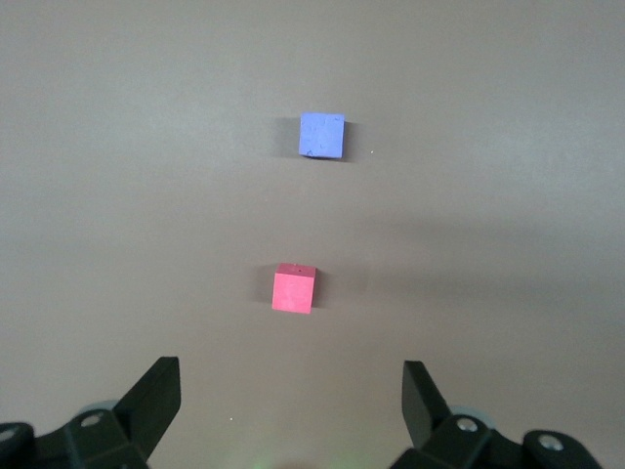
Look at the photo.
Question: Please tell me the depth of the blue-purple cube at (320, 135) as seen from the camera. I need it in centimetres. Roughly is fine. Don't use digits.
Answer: Fifty-three centimetres

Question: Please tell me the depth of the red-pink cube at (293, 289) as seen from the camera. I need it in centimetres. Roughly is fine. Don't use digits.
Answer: Fifty-eight centimetres

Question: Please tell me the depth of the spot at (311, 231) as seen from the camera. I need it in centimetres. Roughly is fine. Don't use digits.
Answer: Sixty-two centimetres

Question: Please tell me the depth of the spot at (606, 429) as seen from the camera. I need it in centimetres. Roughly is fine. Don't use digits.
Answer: Sixty-seven centimetres

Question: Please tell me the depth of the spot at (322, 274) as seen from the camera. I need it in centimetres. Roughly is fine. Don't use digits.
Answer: Sixty-three centimetres

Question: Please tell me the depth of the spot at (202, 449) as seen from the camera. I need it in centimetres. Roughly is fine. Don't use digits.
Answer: Seventy centimetres

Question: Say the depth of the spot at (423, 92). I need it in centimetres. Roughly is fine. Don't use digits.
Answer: Fifty-seven centimetres

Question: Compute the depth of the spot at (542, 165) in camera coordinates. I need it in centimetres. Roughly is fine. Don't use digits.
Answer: Fifty-nine centimetres

